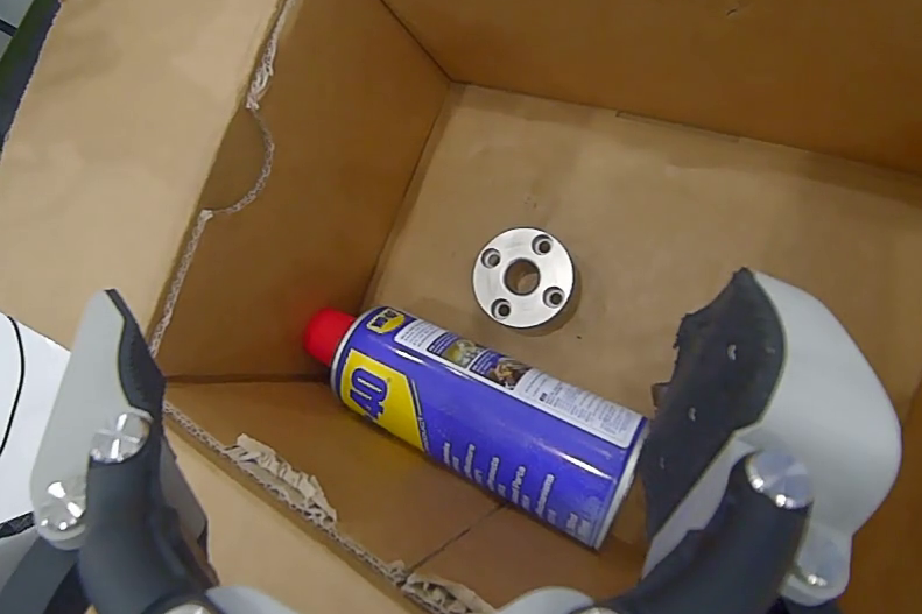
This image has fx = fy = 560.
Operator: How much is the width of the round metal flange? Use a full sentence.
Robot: From the image, the width of the round metal flange is estimated at 6.0 centimeters.
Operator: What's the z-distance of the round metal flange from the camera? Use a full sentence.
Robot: The range from the camera to the round metal flange is 32.1 centimeters.
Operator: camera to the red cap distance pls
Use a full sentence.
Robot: By my estimate, the red cap is 33.2 centimeters from the camera.
